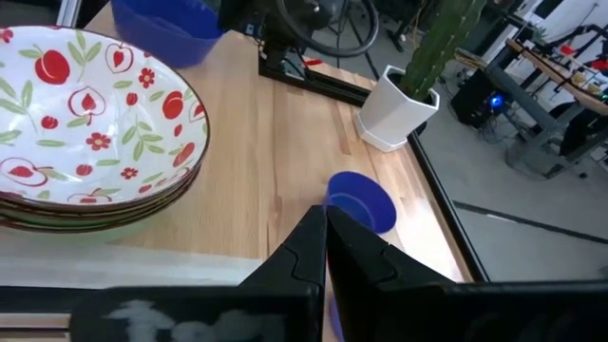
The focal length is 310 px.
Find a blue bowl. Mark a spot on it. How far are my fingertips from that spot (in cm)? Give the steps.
Where the fingertips would meet: at (333, 223), depth ≈ 10.9 cm
Blue bowl: at (359, 201), depth ≈ 53.4 cm
Forward = object depth − fingertip depth = 53.4 − 10.9 = 42.5 cm
Right of the fingertips ≈ 8.6 cm
Down from the fingertips ≈ 3.5 cm
Total distance = √(forward² + right² + down²) = √(42.5² + 8.6² + 3.5²) = 43.5 cm
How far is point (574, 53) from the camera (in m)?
3.392
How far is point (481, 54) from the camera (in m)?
4.342
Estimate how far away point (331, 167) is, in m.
0.576
